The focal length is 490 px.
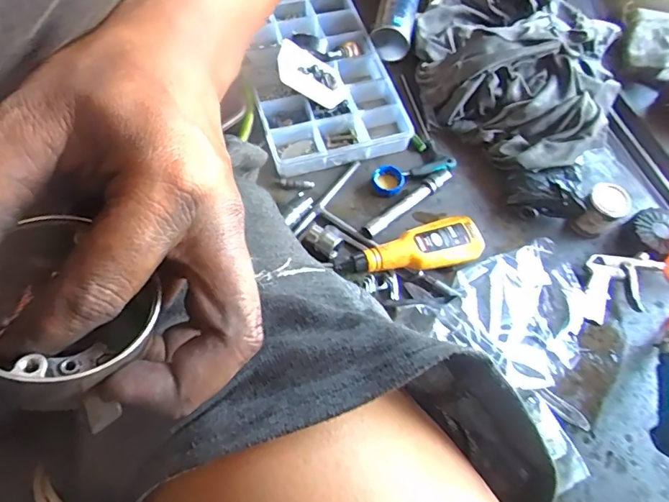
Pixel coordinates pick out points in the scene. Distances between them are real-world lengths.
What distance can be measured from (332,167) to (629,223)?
0.413m

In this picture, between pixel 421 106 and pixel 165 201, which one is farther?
pixel 421 106

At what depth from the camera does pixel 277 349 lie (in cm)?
21.1

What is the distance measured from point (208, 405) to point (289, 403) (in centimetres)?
3.5

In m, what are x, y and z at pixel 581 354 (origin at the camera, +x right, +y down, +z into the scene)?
(0.295, 0.124, 0.586)

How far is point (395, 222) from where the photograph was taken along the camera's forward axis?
65.2 cm

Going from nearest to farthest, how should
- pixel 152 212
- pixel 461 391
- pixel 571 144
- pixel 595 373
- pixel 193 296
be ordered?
pixel 152 212, pixel 193 296, pixel 461 391, pixel 595 373, pixel 571 144

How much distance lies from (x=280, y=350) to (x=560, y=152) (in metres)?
0.580

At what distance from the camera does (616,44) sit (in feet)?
2.625

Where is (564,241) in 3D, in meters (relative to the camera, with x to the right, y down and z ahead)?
(0.311, -0.013, 0.664)

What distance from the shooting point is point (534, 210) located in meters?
0.648

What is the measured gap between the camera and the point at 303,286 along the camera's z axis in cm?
25.2

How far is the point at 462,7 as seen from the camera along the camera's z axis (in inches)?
30.95

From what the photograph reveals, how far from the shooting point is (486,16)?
0.753 meters

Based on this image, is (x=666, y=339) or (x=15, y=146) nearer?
(x=15, y=146)

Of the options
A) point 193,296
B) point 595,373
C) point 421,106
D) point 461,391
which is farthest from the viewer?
point 421,106

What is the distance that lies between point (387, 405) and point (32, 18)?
0.651ft

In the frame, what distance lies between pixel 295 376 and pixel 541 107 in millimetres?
591

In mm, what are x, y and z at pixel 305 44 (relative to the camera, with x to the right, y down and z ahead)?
(-41, -289, 688)

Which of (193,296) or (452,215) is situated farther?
(452,215)

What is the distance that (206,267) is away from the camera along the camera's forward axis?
6.40 inches

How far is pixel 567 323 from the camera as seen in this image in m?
0.593

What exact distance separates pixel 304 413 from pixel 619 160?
0.709 m
